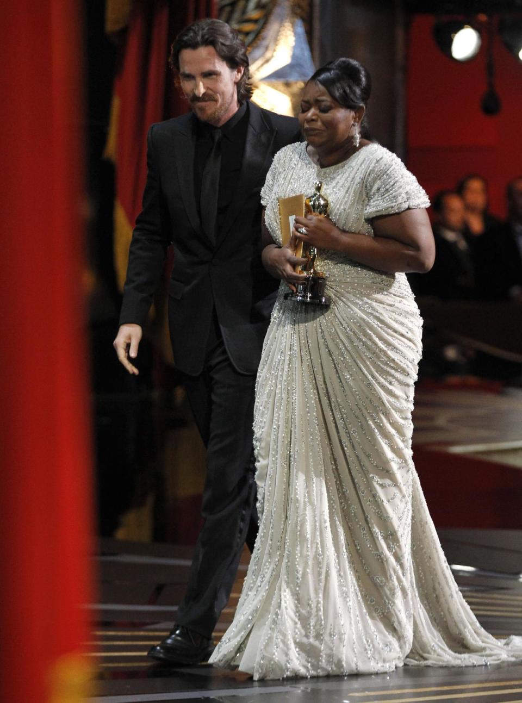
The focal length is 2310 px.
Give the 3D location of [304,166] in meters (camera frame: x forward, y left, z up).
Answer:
(6.05, -0.11, 0.49)

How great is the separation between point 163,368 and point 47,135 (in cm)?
1031

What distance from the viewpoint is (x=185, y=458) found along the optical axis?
48.3 ft

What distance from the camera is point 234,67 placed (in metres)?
6.30

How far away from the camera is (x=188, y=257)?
252 inches

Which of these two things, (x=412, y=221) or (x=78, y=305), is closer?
(x=78, y=305)

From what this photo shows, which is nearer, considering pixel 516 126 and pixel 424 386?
pixel 424 386

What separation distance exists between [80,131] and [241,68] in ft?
13.9

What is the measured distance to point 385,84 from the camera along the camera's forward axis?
19250 mm

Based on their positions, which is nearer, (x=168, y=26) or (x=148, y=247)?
(x=148, y=247)

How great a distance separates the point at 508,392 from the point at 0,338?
20.9 m

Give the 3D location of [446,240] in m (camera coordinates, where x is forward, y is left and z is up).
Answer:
(25.92, -2.08, 1.24)

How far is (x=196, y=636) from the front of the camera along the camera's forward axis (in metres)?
6.11

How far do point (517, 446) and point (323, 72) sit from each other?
32.2 feet

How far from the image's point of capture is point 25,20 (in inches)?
84.0

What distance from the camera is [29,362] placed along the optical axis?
7.07 ft

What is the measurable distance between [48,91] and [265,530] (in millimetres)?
3902

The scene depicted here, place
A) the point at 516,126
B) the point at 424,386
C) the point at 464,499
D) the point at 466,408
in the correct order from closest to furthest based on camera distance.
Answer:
the point at 464,499
the point at 466,408
the point at 424,386
the point at 516,126

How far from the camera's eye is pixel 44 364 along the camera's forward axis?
2166mm

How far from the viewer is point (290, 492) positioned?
5.95m

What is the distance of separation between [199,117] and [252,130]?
188 mm

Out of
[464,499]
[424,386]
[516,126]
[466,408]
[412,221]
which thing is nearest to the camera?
[412,221]

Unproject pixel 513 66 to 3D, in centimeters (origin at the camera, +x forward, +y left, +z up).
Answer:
(2848, -311, 352)
